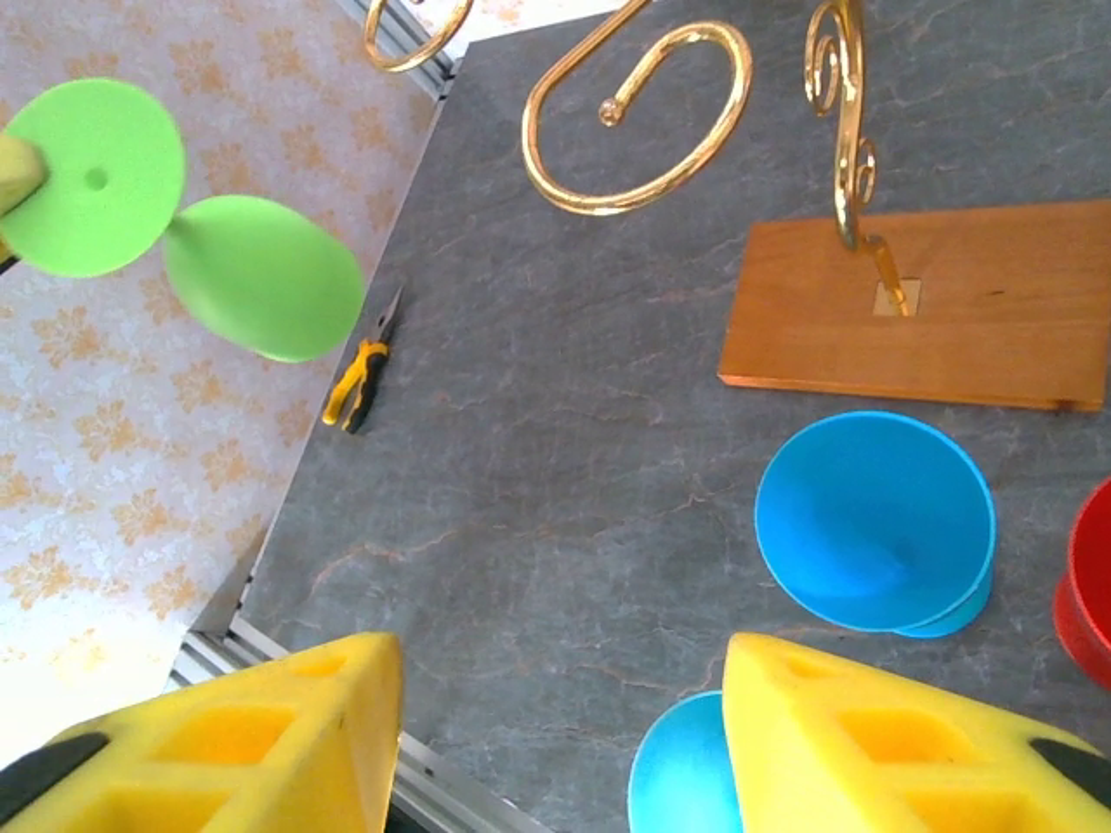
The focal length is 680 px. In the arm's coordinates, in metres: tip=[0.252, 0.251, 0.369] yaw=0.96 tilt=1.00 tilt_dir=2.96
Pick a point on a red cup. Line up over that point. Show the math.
Red cup: pixel (1082, 599)
Spot straight below the gripper: (920, 696)
Gap right in the picture ≈ 0.072 m
Gap up in the picture ≈ 0.026 m
Picture right, in the arm's axes = (cos(yaw), sin(yaw)) = (cos(0.96), sin(0.96)) = (0.574, 0.819)
Picture up, in the arm's axes = (-sin(yaw), cos(yaw)) = (-0.819, 0.574)
Move = gap right × picture right + gap up × picture up = 0.072 × (0.574, 0.819) + 0.026 × (-0.819, 0.574) = (0.020, 0.074) m
Goal = tip + move = (0.252, 0.251) + (0.020, 0.074) = (0.272, 0.325) m
Distance to move = √(0.020² + 0.074²) = 0.077 m
Lined up to begin with (within 0.02 m)? 0.077 ≥ 0.02, so no
